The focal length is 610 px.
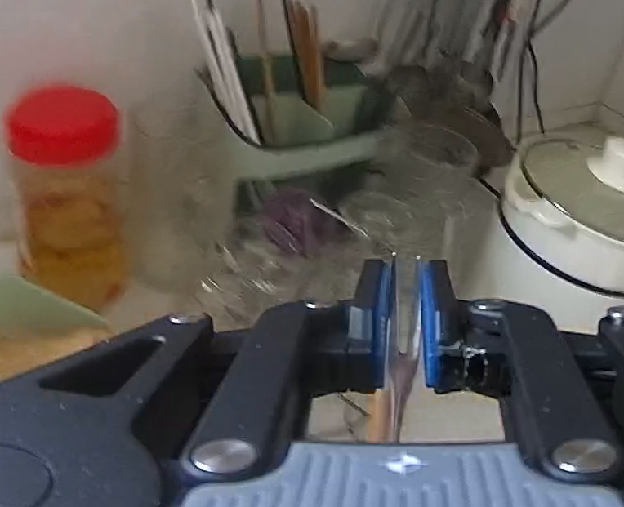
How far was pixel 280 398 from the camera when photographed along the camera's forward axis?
7.9 cm

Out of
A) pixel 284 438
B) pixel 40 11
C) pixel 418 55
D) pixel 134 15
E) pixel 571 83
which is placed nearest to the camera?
pixel 284 438

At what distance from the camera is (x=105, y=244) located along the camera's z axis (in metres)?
0.48

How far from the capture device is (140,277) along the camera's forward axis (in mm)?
540

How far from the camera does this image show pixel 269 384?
0.08 meters

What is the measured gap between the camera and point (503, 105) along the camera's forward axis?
0.83 m

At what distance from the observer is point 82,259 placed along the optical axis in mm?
474

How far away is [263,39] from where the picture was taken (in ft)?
1.65

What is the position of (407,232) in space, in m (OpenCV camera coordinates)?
(0.072, -0.016, 0.465)

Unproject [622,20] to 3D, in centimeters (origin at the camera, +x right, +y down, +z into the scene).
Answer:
(54.1, -39.6, 91.6)

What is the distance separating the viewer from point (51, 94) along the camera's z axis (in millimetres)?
445

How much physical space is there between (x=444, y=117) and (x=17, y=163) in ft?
1.34

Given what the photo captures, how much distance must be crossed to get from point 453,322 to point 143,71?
0.47m

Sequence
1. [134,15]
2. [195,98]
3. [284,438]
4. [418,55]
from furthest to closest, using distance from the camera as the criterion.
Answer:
[418,55] → [195,98] → [134,15] → [284,438]

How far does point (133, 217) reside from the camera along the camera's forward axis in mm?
508

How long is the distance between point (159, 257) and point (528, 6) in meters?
0.58

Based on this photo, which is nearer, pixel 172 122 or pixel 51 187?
pixel 51 187

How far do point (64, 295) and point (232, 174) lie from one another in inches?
6.89

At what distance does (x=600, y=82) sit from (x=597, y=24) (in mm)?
152

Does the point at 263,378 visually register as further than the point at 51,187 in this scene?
No

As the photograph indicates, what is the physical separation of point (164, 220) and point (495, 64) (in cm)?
38.5

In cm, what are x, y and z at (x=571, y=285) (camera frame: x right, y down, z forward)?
(19.4, 2.9, 43.8)
